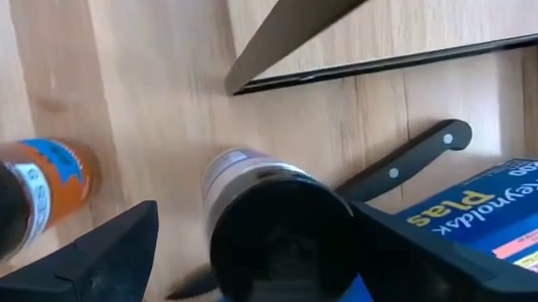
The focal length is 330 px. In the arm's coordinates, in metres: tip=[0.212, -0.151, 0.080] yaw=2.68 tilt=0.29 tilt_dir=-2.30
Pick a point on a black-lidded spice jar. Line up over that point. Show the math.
Black-lidded spice jar: at (282, 242)
Spot straight below the gripper: (254, 213)
Offset right in the picture: about 0.004 m
Offset up in the picture: about -0.004 m
Picture right, in the arm's axes = (cos(yaw), sin(yaw)) = (cos(2.68), sin(2.68)) = (-0.895, 0.445)
Picture up, in the arm's axes = (-sin(yaw), cos(yaw)) = (-0.445, -0.895)
Move = offset right * picture right + offset up * picture up = 0.004 * (-0.895, 0.445) + (-0.004) * (-0.445, -0.895) = (-0.002, 0.005) m
New position = tip + move = (0.212, -0.151) + (-0.002, 0.005) = (0.210, -0.146) m
Distance to move = sqrt((-0.002)^2 + 0.005^2) = 0.005 m
Lined up to begin with (within 0.02 m)? 0.005 < 0.02, so yes
